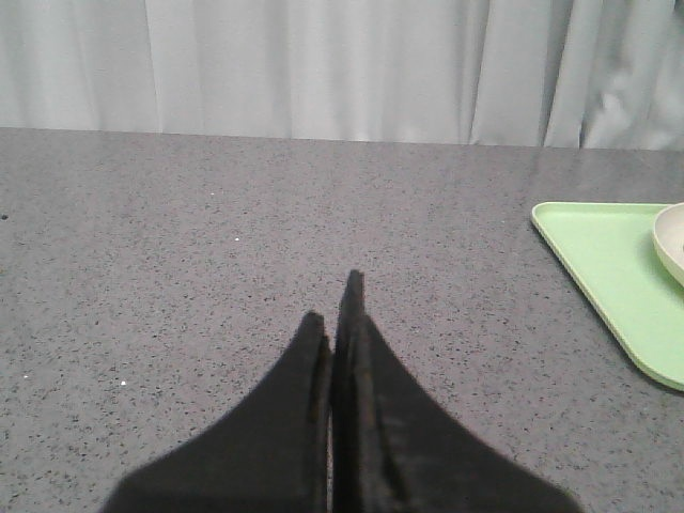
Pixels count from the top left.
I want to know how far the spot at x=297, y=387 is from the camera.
That's 8.5 cm.
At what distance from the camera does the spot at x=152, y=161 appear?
I'd estimate 66.1 cm.
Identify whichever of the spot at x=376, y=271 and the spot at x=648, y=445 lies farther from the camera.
That would be the spot at x=376, y=271.
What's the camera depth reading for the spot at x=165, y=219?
It's 53.8 cm away.
